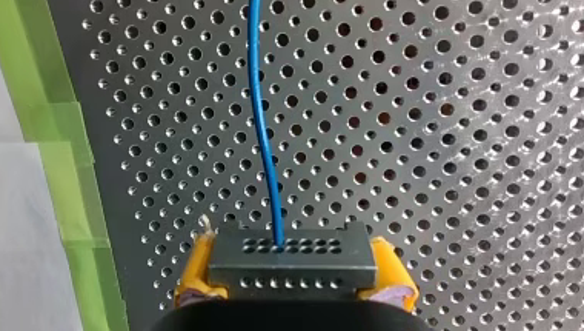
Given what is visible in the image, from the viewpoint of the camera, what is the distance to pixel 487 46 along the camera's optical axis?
11.60 inches

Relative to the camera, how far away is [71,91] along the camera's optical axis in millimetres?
332

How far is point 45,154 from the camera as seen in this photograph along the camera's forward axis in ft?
1.14

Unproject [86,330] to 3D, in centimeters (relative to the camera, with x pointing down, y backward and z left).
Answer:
(14.1, -39.1, 17.6)

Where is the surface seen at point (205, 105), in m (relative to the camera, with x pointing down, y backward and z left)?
(-0.042, -0.324, 0.061)

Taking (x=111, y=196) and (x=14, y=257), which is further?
(x=14, y=257)

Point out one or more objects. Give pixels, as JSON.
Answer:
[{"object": "grey connector block", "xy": [292, 254]}, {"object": "blue cable", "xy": [262, 125]}]

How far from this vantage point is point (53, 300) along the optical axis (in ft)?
1.28

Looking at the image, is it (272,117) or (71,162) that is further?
(71,162)

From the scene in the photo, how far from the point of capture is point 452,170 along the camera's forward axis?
1.052 feet

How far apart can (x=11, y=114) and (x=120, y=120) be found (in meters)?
0.08

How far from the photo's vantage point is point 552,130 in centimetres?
30.5

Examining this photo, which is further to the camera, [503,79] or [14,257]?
[14,257]

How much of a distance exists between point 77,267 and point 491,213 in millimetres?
321

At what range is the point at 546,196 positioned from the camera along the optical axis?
0.32m

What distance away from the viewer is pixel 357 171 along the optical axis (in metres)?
0.33

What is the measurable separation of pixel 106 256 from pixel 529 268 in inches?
12.60

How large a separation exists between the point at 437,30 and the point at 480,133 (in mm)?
75
